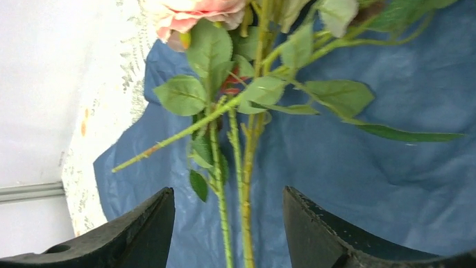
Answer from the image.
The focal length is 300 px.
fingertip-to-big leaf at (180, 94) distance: 115 mm
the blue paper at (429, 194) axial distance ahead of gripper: 8 mm
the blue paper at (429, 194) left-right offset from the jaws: right 111 mm
